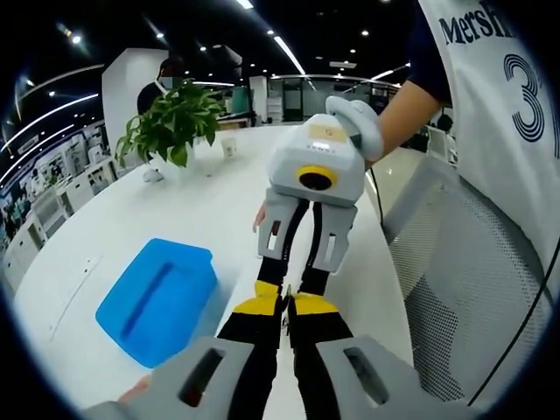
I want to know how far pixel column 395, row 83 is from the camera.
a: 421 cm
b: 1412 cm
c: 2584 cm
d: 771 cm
a
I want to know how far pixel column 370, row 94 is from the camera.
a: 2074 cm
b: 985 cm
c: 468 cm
c
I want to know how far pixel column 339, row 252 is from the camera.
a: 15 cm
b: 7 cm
a
